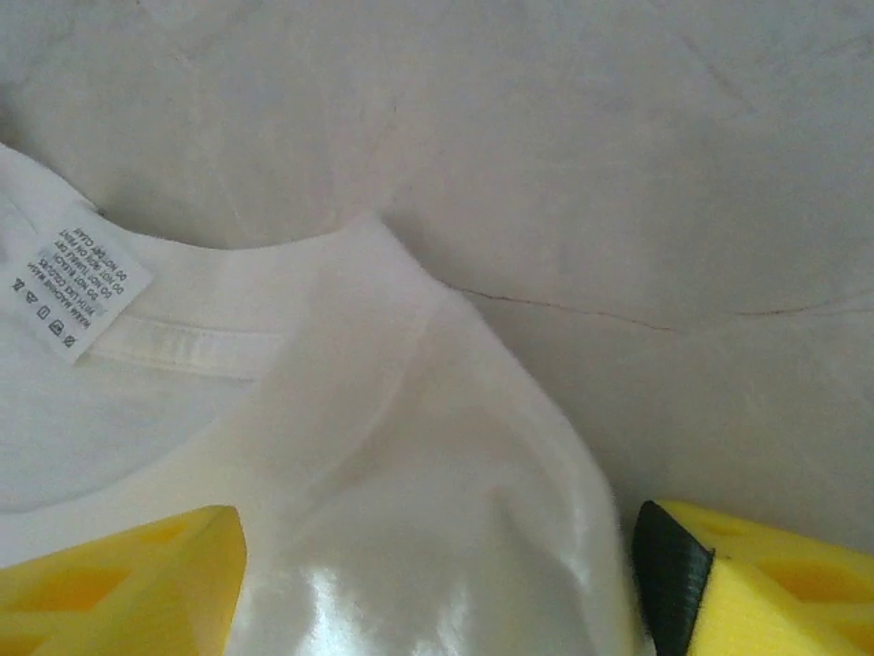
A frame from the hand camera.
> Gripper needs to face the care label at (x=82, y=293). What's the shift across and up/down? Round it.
That's 9 centimetres to the left and 2 centimetres up.
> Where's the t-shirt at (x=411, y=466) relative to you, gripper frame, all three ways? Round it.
Head 1 centimetre to the left, 1 centimetre up and 1 centimetre forward.
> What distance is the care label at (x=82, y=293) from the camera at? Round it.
Its depth is about 13 centimetres.
